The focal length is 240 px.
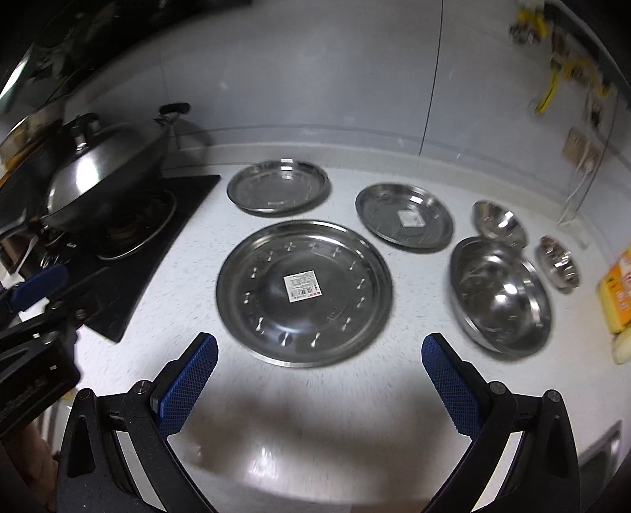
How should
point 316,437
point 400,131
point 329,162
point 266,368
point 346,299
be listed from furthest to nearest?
1. point 329,162
2. point 400,131
3. point 346,299
4. point 266,368
5. point 316,437

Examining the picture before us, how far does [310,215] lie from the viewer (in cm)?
37.5

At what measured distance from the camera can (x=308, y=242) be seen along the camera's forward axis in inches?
12.97

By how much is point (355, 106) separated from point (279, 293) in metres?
0.41

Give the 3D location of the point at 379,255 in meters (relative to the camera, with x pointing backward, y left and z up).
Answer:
(-0.301, -0.078, 0.012)

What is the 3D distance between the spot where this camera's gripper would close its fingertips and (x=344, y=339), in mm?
111

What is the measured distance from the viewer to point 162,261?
0.31 metres

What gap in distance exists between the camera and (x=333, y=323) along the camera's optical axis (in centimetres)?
24.4

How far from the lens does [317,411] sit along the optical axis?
181 millimetres

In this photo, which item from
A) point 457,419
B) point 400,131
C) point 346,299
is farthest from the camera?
point 400,131

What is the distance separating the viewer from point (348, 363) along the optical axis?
213 mm

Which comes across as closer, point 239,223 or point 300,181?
point 239,223

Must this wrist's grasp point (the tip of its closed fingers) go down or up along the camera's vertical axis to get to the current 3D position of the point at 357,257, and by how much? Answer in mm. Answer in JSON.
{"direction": "up", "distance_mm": 46}

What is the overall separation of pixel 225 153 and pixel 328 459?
620mm

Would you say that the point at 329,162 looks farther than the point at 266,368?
Yes

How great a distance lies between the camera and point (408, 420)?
6.74 inches

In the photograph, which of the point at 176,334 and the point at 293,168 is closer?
the point at 176,334

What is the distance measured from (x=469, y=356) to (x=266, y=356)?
212mm

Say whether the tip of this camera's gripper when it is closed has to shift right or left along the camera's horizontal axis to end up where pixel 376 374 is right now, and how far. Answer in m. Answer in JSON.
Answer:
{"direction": "right", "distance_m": 0.053}

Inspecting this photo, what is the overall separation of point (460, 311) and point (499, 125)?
454 millimetres

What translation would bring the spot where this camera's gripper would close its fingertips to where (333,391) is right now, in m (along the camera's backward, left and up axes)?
(-0.065, -0.013, -0.075)

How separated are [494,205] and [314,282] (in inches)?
16.20

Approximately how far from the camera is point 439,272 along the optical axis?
29.3cm

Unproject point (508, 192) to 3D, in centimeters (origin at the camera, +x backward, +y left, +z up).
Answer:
(-44.5, -47.7, 18.3)

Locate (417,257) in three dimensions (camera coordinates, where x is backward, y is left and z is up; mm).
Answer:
(-313, -137, 11)

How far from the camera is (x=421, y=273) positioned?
29.2 centimetres

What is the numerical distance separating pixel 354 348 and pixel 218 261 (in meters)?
0.20
